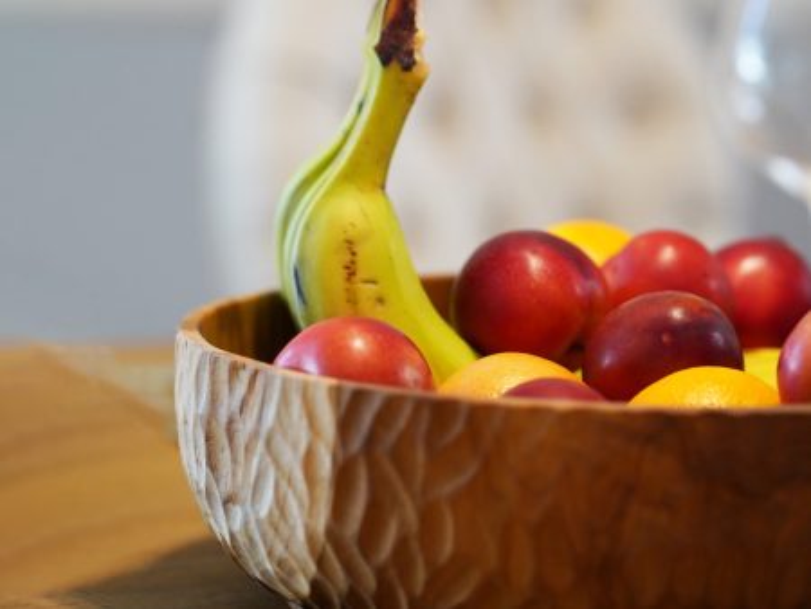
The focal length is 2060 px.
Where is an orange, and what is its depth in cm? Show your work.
Location: (709, 390)
Edges: (629, 402), (775, 390)
Size in the image = √((775 - 629)² + (402 - 390)²) = 146 px
Physical size ≈ 5.1 cm
Depth = focal length · physical size / size in the image = 2060 · 5.1 / 146 = 72.0 cm
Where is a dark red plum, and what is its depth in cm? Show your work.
Location: (656, 343)
Edges: (584, 363), (730, 323)
Size in the image = √((730 - 584)² + (363 - 323)²) = 151 px
Physical size ≈ 5.6 cm
Depth = focal length · physical size / size in the image = 2060 · 5.6 / 151 = 76.4 cm
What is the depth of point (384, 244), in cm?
82.4
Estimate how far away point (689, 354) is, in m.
0.754
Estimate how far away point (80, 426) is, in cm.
101.8
